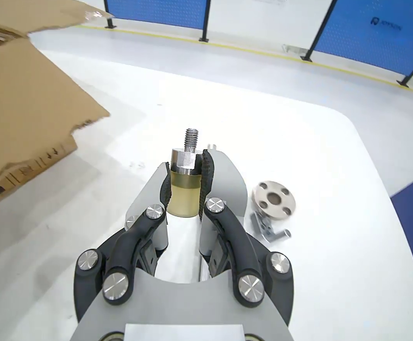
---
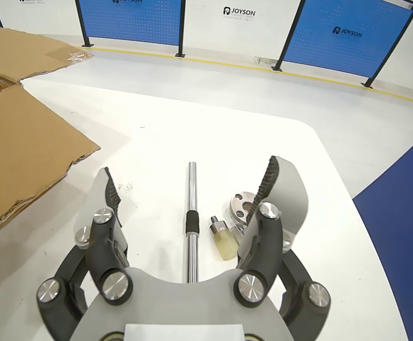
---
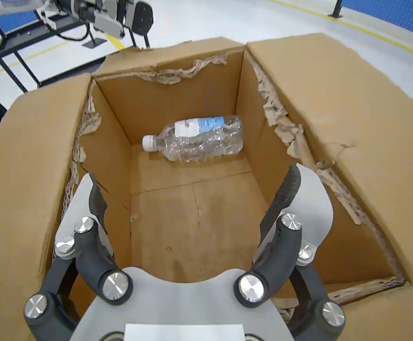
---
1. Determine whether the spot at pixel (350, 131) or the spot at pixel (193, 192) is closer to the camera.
spot at pixel (350, 131)
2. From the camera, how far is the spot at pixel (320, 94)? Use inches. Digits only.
7.7
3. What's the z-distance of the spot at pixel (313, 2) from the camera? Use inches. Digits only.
93.7
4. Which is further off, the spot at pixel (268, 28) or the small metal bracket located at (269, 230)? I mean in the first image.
spot at pixel (268, 28)
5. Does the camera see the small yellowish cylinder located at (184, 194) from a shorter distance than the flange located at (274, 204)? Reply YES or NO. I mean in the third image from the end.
YES
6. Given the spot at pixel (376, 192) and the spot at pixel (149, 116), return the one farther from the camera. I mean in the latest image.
spot at pixel (149, 116)
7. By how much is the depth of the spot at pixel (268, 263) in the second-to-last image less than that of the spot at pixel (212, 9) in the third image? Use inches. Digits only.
96.0
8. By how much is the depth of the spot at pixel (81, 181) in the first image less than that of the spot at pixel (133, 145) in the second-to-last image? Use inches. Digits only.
4.6
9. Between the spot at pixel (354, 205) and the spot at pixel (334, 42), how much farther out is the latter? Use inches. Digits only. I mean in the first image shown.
77.6
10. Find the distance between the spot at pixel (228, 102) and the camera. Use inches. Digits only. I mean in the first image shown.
16.6
